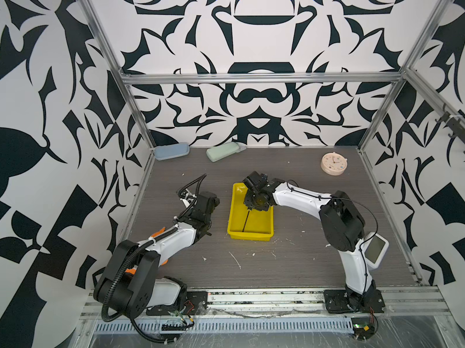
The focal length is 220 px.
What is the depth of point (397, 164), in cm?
100.0
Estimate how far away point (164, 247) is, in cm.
50.4
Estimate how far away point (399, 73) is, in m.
0.943
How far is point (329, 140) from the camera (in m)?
1.250
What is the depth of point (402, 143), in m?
0.964
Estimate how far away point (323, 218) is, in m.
0.536
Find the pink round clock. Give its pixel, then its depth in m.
(334, 163), 1.129 m
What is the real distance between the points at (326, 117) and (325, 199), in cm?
70.0
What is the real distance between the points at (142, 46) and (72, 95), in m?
0.327
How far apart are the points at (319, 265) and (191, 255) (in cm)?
49.4
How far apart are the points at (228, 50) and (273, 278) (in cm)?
89.8
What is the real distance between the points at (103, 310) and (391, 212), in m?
1.132
